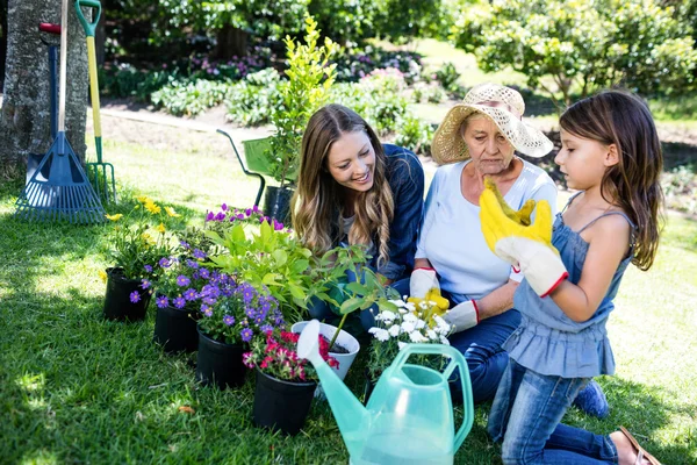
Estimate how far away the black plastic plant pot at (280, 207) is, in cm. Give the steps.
Edge pixels: (288, 187), (284, 224)
Actual span ≈ 25.6 cm
Span in the image = √((288 - 284)² + (224 - 187)²) = 37 px
Focal length ≈ 640 px
Depth = focal length · actual span / span in the image = 640 · 25.6 / 37 = 442.8 cm
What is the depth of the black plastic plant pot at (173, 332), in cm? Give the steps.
Edge pixels: (170, 305), (170, 352)
Actual span ≈ 18.1 cm
Span in the image = 352 - 305 = 47 px
Depth = focal length · actual span / span in the image = 640 · 18.1 / 47 = 246.5 cm
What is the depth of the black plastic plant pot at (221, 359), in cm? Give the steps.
Edge pixels: (199, 330), (241, 385)
Actual span ≈ 24.0 cm
Span in the image = √((241 - 199)² + (385 - 330)²) = 69 px
Depth = focal length · actual span / span in the image = 640 · 24.0 / 69 = 222.6 cm
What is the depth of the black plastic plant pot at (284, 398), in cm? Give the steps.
Edge pixels: (254, 394), (311, 405)
Actual span ≈ 18.6 cm
Span in the image = √((311 - 254)² + (405 - 394)²) = 58 px
Depth = focal length · actual span / span in the image = 640 · 18.6 / 58 = 205.2 cm
